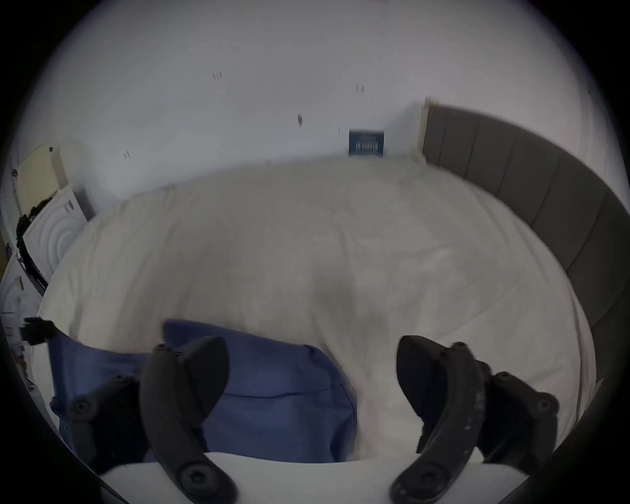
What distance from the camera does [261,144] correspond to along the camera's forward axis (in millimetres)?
726

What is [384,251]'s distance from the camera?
0.935ft

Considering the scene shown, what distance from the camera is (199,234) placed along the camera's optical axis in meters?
0.349

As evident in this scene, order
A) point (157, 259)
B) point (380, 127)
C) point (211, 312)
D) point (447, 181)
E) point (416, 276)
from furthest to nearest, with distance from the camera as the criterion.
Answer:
point (380, 127)
point (447, 181)
point (157, 259)
point (416, 276)
point (211, 312)

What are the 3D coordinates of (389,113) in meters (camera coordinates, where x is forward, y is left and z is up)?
(0.668, -0.350, 0.652)

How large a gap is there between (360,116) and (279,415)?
0.974 m

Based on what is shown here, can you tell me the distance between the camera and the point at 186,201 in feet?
1.596

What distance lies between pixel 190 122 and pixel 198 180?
303 mm

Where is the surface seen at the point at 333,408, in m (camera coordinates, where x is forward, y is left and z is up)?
(0.138, -0.017, -0.150)

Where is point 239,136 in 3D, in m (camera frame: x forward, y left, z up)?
(0.681, 0.339, 0.517)

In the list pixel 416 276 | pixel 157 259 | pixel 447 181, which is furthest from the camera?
pixel 447 181

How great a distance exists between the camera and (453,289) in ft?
0.725

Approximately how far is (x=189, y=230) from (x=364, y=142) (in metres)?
0.808

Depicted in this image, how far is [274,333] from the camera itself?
20.0 cm

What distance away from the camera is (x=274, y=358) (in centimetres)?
15.4

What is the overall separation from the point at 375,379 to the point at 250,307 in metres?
0.172

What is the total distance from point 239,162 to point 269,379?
34.58 inches

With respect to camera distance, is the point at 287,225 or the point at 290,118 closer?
the point at 287,225

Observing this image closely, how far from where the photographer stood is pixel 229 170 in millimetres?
716

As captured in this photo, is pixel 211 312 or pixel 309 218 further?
pixel 309 218

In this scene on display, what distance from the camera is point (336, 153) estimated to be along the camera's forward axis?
2.608 ft

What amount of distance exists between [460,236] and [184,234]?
585 mm

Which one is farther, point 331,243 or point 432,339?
point 331,243
